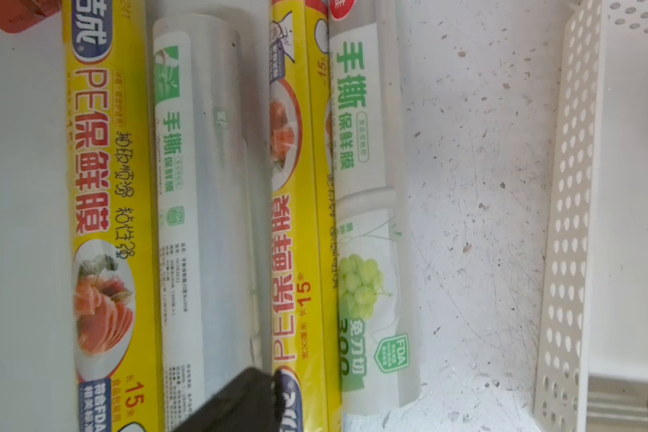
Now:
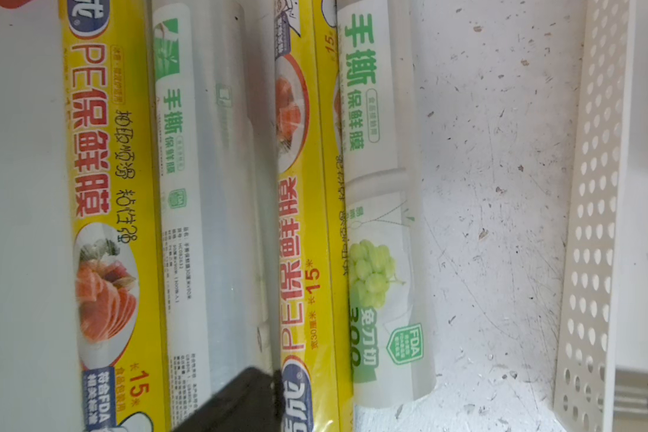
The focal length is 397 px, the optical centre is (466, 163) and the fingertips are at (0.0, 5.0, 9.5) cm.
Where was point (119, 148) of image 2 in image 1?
[119, 167]
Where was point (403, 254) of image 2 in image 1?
[391, 268]
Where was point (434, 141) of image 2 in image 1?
[421, 160]
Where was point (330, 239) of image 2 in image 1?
[321, 254]
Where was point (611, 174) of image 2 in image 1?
[585, 191]
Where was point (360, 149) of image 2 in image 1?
[350, 168]
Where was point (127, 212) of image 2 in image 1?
[126, 229]
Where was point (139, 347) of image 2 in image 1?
[135, 359]
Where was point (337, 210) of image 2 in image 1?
[328, 226]
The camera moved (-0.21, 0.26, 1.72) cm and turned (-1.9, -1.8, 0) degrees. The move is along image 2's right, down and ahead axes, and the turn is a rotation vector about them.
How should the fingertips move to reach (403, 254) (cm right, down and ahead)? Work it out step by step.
In image 1: (391, 268)
Lens distortion: small
Corrected for the turn = (391, 268) rotated by (1.9, 1.8, 0) degrees = (404, 254)
Shift in x = 404 - 403 = 1 px, too small to triangulate
Depth by eye ≈ 22.8 cm
Right of the camera ≈ -3.6 cm
Down from the camera ≈ 4.9 cm
Offset = (right, down, depth) - fingertips = (-3.6, 4.9, 22.8) - (0.0, 5.0, 9.5) = (-3.6, -0.1, 13.3) cm
Is that point where the fingertips would close? no
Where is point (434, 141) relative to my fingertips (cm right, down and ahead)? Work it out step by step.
In image 1: (421, 160)
Lens distortion: small
Corrected for the turn = (421, 160) rotated by (1.9, 1.8, 0) degrees = (434, 147)
Shift in y = 147 - 141 = 6 px, too small to triangulate
Depth by eye ≈ 29.2 cm
Right of the camera = (x - centre x) * depth / focal length = (434 - 466) * 29.2 / 397 = -2.4 cm
Down from the camera = (y - centre y) * depth / focal length = (141 - 163) * 29.2 / 397 = -1.6 cm
Offset = (right, down, depth) - fingertips = (-2.4, -1.6, 29.2) - (0.0, 5.0, 9.5) = (-2.4, -6.6, 19.7) cm
Is that point where the fingertips would close? no
